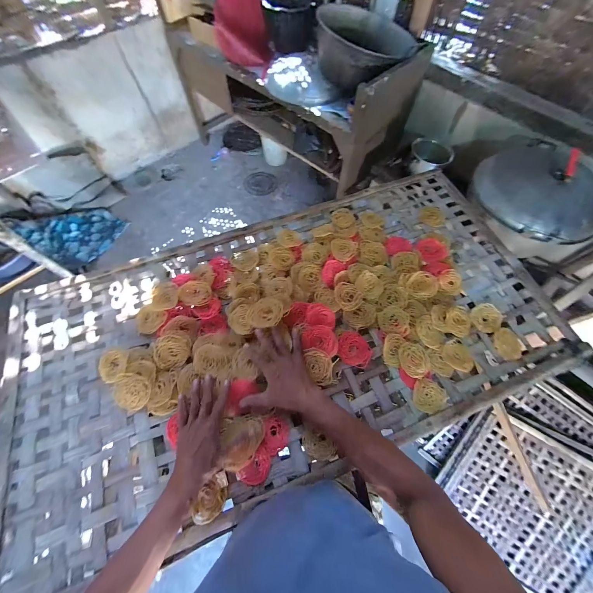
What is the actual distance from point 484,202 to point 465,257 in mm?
405

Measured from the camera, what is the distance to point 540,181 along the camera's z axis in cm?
82.4

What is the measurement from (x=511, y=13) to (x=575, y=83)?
36.1 cm

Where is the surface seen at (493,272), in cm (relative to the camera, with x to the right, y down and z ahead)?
(48.5, -5.9, 61.4)

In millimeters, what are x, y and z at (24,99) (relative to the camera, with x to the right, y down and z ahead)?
(-1394, -1007, 1279)

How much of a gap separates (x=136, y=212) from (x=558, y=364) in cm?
222.6

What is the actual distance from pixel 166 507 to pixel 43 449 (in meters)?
0.282

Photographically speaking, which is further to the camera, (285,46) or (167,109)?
(167,109)

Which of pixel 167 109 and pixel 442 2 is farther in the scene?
pixel 167 109

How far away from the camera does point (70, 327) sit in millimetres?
550

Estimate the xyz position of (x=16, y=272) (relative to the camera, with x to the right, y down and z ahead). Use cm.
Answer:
(-158.9, -13.8, 141.9)

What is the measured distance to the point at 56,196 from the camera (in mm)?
1572

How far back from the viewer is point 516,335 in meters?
0.543

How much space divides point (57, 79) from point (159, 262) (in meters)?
1.592

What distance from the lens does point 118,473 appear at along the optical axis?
1.437 feet

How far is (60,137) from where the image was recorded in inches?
57.94

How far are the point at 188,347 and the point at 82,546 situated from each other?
33.3cm

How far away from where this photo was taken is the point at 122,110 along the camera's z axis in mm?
1601

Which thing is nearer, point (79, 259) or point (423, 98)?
point (423, 98)

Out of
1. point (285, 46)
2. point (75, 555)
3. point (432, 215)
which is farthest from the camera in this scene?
point (285, 46)

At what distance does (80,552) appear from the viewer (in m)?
0.389

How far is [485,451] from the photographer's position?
0.958m

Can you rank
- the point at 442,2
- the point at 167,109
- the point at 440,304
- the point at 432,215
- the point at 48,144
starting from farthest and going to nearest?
1. the point at 167,109
2. the point at 48,144
3. the point at 442,2
4. the point at 432,215
5. the point at 440,304
